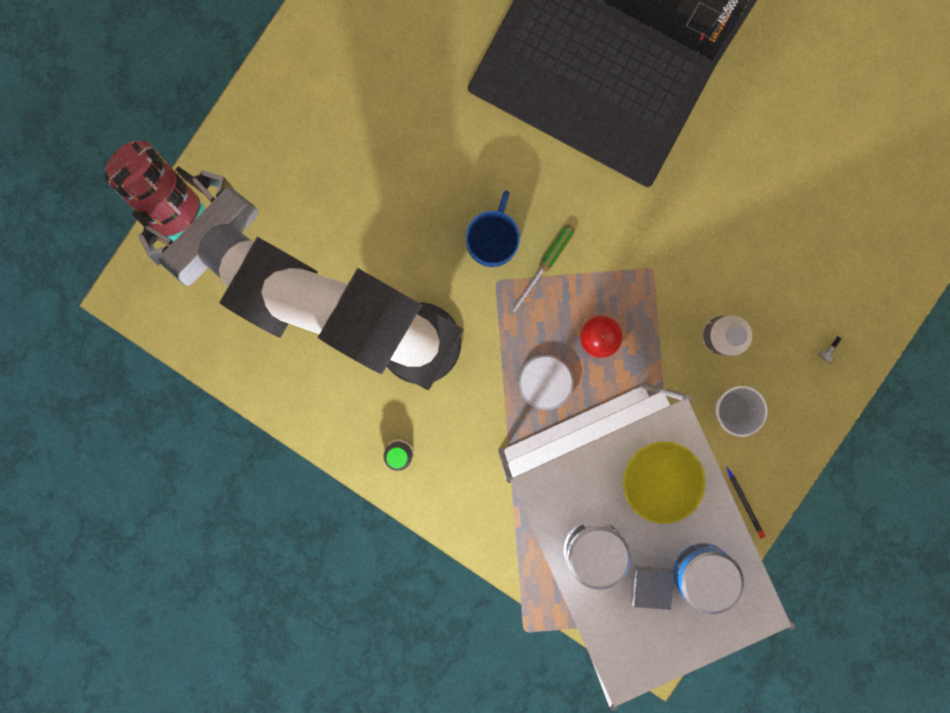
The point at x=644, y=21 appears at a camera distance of 3.2m.
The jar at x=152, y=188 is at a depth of 2.9m.
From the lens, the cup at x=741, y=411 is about 3.2m away.
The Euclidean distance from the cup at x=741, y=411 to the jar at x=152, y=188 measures 1.0m.
